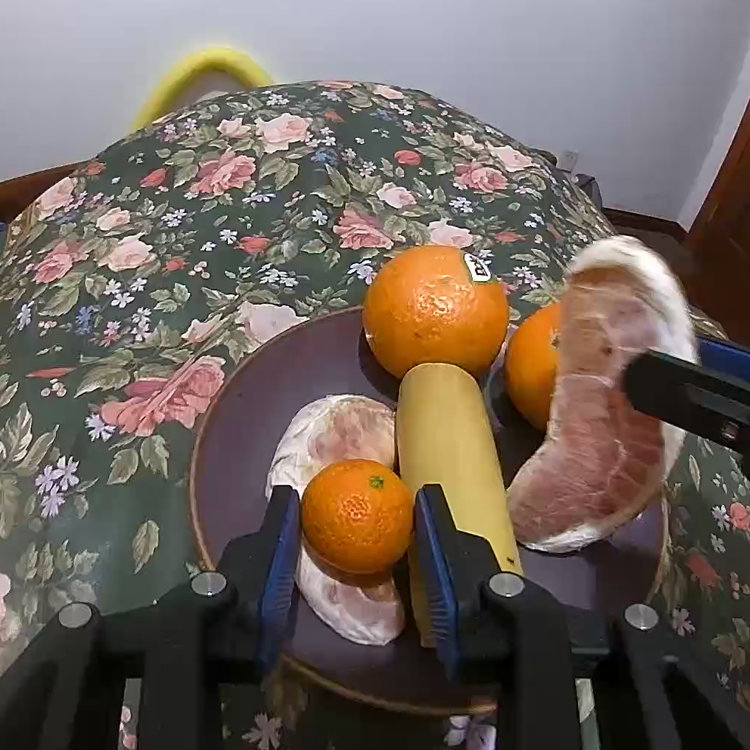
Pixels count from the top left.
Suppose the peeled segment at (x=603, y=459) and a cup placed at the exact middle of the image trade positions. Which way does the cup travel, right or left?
right
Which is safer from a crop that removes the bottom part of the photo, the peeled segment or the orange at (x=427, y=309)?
the orange
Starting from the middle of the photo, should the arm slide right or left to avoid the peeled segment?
left
